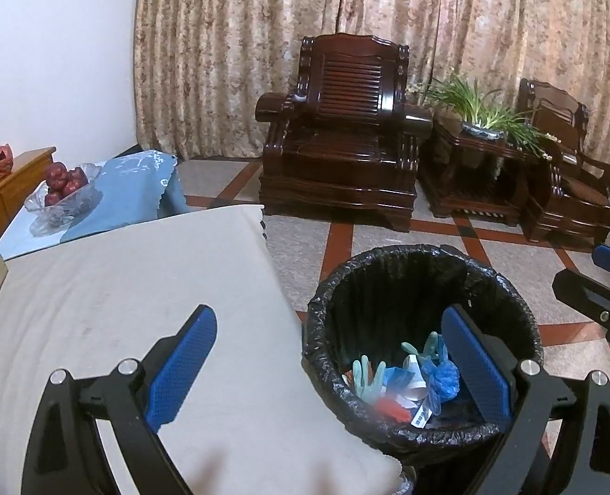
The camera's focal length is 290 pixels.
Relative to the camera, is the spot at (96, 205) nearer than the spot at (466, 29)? yes
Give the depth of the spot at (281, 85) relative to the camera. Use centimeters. 187.0 cm
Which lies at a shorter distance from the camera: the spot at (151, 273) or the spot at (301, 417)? the spot at (301, 417)
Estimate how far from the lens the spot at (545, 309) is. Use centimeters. 95.1 cm
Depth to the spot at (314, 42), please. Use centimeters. 151.9 cm
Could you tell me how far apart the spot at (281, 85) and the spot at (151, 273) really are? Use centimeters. 188.5 cm
